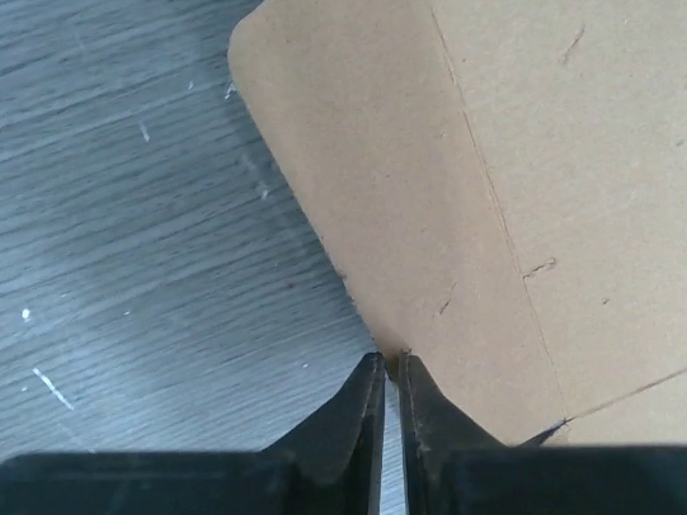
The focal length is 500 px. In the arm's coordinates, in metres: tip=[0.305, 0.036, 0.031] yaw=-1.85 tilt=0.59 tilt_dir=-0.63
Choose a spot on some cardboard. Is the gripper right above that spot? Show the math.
Cardboard: pixel (606, 183)
Going straight down, the gripper lands at: (377, 340)
Error right in the image ≈ 0.076 m
Error up in the image ≈ 0.050 m
Image right, in the arm's axes = (cos(yaw), sin(yaw)) = (cos(-1.85), sin(-1.85)) = (-0.276, -0.961)
Image up, in the arm's axes = (-sin(yaw), cos(yaw)) = (0.961, -0.276)
Move = error right · image right + error up · image up = 0.076 · (-0.276, -0.961) + 0.050 · (0.961, -0.276) = (0.027, -0.087) m
Goal = tip + move = (0.305, 0.036) + (0.027, -0.087) = (0.332, -0.051) m
Length of the move = √(0.027² + (-0.087)²) = 0.091 m
Lined up (within 0.02 m)? 0.091 ≥ 0.02, so no
